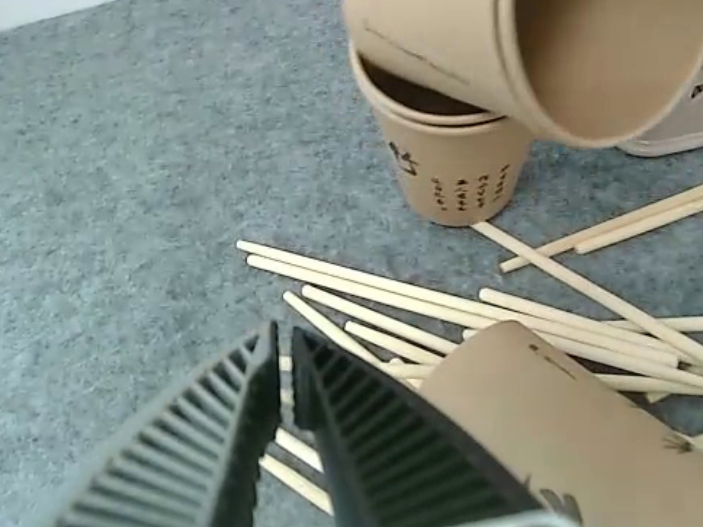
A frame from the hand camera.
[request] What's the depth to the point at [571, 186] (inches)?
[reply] around 12.1 in
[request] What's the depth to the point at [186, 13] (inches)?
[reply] around 17.6 in
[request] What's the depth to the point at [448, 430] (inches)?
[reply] around 4.0 in
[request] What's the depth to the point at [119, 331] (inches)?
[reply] around 12.0 in
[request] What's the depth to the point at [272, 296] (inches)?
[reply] around 11.9 in
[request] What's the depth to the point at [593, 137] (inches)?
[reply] around 6.8 in
